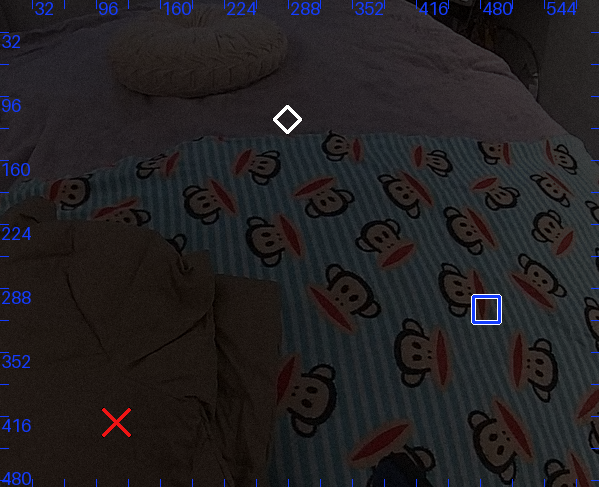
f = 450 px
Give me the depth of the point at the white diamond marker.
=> 78.6 centimeters
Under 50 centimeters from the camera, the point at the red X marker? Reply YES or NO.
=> YES
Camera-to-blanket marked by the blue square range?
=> 52.9 centimeters
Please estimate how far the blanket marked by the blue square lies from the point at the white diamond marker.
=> 46.6 centimeters
